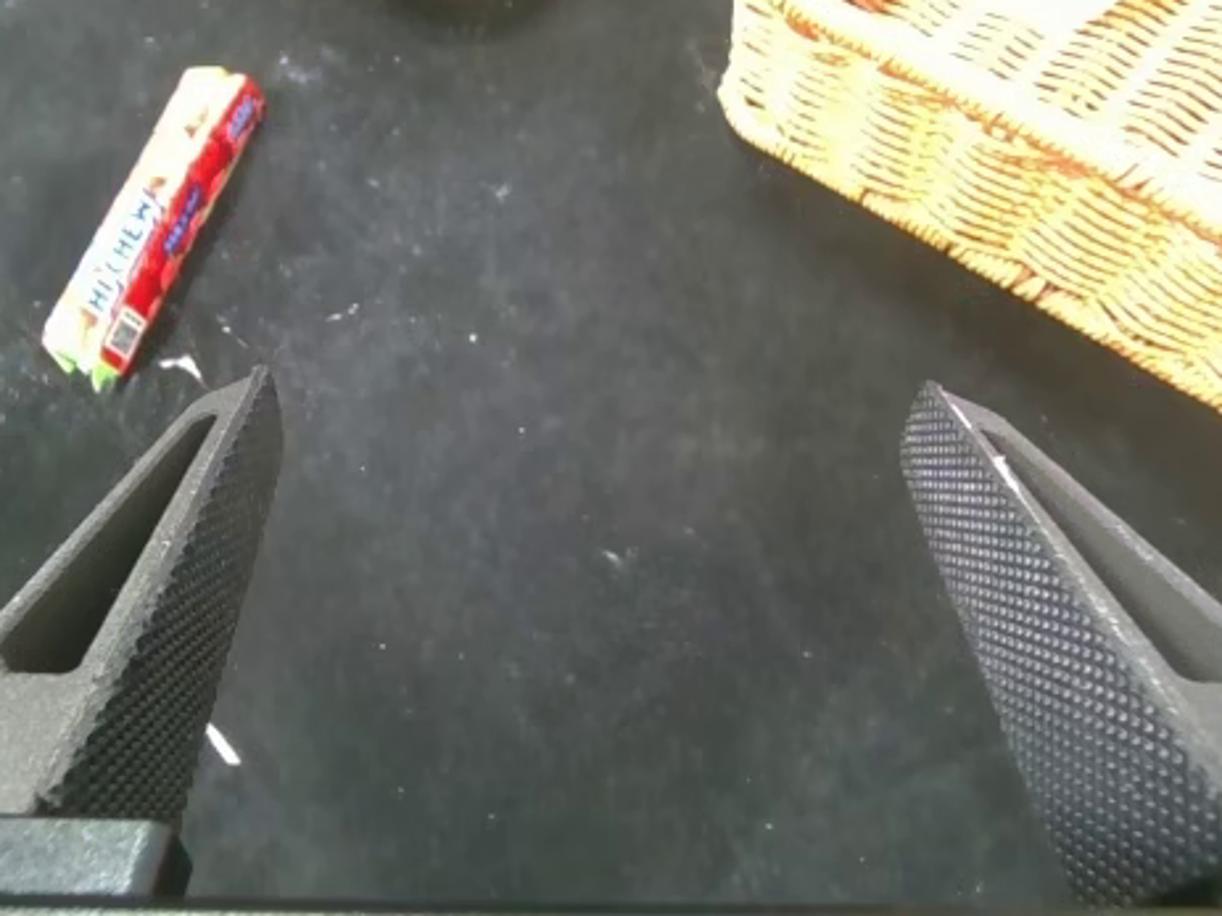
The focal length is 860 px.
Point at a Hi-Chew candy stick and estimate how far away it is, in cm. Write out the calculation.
Pixel: (120, 283)
Endpoints: (73, 371), (230, 75)
Size in pixels = √((230 - 73)² + (371 - 75)²) = 335 px
Physical size ≈ 13.1 cm
Distance = focal length · physical size / size in pixels = 860 · 13.1 / 335 = 33.6 cm
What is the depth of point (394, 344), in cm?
30.1
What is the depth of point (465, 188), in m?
0.316
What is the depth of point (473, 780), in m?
0.248
